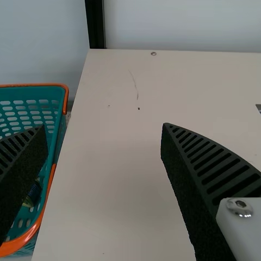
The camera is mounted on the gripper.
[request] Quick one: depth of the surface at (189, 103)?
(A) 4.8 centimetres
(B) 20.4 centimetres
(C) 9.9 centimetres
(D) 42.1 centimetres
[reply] (D) 42.1 centimetres
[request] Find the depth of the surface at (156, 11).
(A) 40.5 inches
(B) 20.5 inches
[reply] (B) 20.5 inches
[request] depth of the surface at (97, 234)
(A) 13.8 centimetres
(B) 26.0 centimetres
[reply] (B) 26.0 centimetres
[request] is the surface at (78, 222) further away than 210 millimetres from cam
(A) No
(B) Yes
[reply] (B) Yes
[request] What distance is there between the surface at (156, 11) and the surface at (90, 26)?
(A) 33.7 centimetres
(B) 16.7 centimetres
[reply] (B) 16.7 centimetres
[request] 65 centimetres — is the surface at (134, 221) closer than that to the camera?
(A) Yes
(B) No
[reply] (A) Yes
